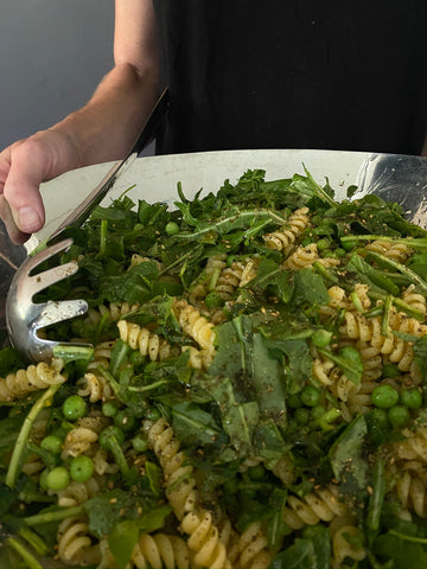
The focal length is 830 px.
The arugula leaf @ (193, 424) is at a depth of 38.1 centimeters.
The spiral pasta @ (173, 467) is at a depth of 37.7 centimeters.
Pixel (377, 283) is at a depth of 44.8 centimeters.
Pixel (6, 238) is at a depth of 50.4 centimeters.
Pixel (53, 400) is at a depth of 40.3 centimeters.
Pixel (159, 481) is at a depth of 37.6 centimeters.
